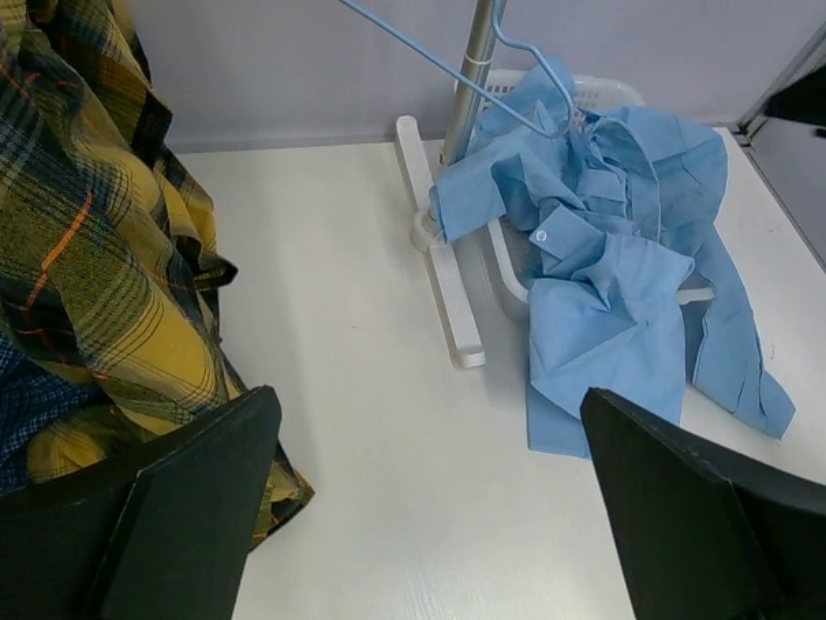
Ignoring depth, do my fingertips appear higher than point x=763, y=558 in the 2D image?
Yes.
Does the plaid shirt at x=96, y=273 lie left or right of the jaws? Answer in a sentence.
It's left for the plaid shirt at x=96, y=273.
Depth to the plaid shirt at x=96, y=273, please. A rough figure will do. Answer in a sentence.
That's 200 mm.
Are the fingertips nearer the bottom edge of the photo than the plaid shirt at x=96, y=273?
Yes.
